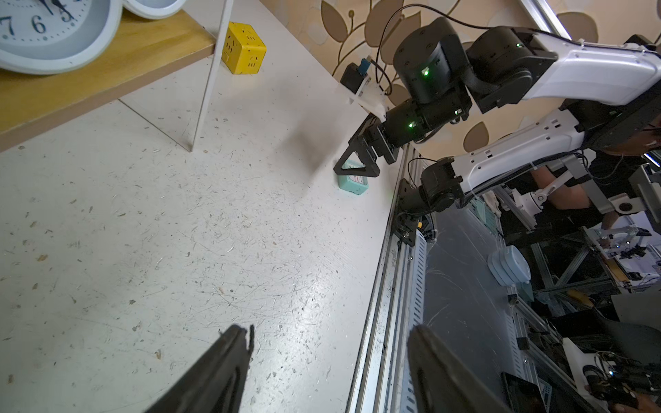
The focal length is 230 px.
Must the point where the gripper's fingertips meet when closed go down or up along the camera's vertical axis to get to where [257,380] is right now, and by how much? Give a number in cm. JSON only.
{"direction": "down", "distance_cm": 13.2}

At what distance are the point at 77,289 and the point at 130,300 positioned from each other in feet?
0.135

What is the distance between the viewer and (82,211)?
0.769 feet

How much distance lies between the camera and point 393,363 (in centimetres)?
36.3

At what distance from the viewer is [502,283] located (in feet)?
2.332

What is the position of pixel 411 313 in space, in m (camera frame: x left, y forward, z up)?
(-0.157, 0.437, -0.191)

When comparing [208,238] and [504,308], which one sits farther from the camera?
[504,308]

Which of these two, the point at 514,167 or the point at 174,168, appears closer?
the point at 174,168

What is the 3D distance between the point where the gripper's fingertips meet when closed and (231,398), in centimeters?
3.9

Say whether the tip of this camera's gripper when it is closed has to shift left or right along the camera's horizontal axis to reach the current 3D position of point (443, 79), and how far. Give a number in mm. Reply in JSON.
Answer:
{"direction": "right", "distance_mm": 139}

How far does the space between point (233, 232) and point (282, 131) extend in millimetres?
226

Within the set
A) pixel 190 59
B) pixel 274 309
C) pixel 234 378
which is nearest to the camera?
pixel 234 378

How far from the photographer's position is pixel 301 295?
13.00 inches

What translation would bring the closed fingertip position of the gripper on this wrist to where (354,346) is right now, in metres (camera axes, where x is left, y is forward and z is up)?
(-0.037, 0.248, -0.146)

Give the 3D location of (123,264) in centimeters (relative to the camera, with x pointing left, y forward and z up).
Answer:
(21.0, 23.5, -5.6)

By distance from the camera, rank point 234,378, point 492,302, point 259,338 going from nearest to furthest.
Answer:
point 234,378 < point 259,338 < point 492,302

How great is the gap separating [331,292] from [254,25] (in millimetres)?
603

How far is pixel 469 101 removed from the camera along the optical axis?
0.309 meters

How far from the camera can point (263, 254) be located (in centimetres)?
32.5

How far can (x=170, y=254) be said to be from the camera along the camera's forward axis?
26.1 centimetres

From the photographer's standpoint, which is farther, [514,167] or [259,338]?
[514,167]

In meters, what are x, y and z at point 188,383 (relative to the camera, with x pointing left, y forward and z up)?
(0.039, 0.063, -0.046)

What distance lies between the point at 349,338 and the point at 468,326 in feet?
1.116

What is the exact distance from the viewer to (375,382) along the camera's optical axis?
0.335 meters

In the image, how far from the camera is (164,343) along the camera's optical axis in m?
0.227

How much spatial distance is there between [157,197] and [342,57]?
66.1cm

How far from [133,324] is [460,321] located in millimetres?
581
